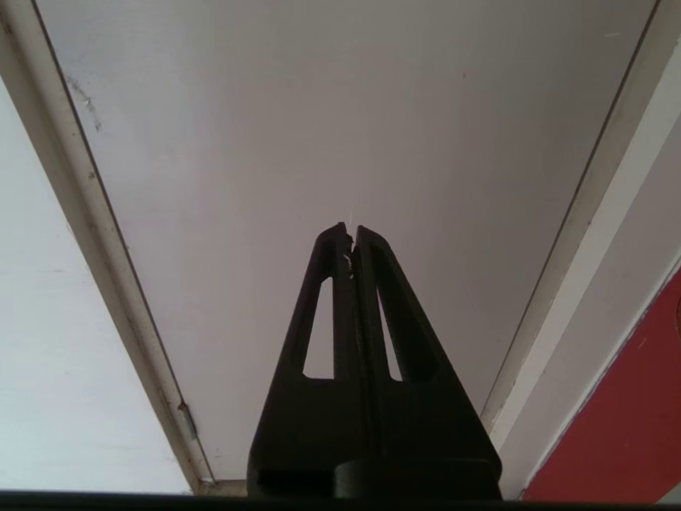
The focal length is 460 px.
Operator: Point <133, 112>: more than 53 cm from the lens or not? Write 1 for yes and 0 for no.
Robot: 0
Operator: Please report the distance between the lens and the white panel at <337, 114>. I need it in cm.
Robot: 43.8
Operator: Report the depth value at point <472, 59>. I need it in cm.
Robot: 41.5
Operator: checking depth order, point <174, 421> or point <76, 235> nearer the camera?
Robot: point <76, 235>
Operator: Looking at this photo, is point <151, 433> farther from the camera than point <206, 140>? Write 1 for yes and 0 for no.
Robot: 1
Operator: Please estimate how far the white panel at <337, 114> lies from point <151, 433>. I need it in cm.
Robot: 61.5
